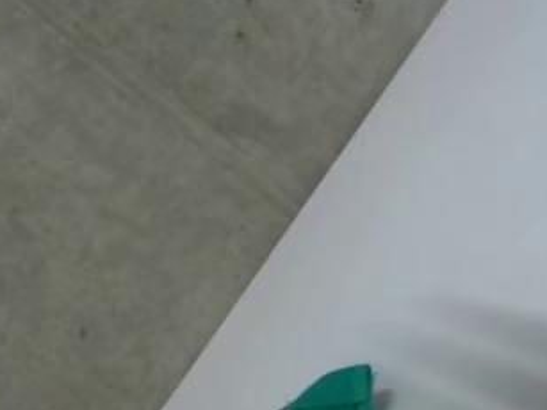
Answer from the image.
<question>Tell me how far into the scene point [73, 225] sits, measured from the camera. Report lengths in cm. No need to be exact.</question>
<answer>63</answer>
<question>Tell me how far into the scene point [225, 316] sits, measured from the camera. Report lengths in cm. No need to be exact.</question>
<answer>67</answer>
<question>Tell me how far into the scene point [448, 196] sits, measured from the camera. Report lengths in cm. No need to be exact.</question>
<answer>45</answer>
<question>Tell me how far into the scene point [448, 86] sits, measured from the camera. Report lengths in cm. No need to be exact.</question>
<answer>58</answer>
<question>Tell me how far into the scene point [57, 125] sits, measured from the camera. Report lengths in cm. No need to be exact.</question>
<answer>62</answer>
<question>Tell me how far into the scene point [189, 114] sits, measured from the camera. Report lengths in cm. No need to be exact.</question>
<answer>66</answer>
